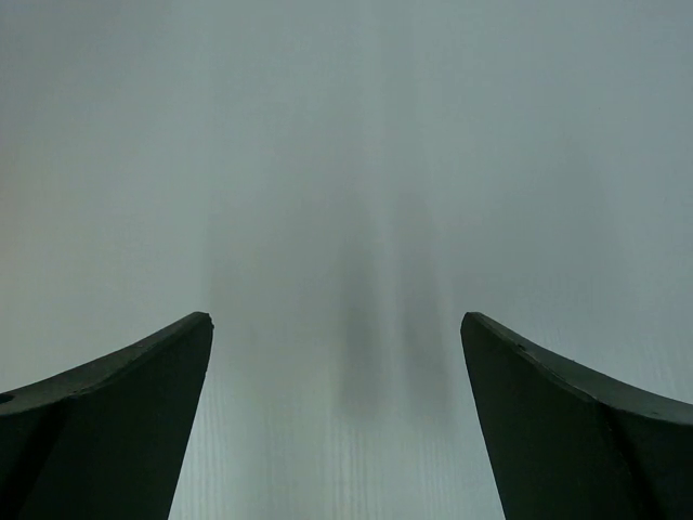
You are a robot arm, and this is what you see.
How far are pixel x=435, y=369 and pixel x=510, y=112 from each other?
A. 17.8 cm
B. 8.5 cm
A.

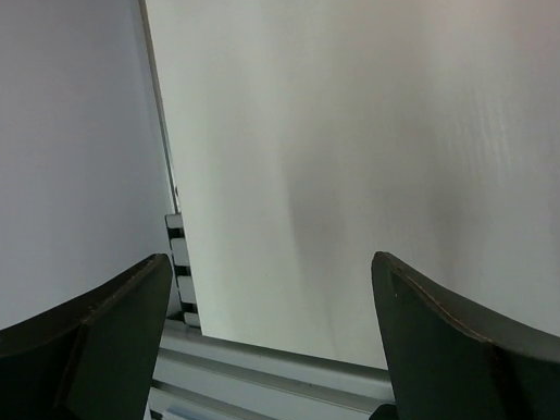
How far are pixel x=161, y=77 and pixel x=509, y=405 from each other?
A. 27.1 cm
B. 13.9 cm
A.

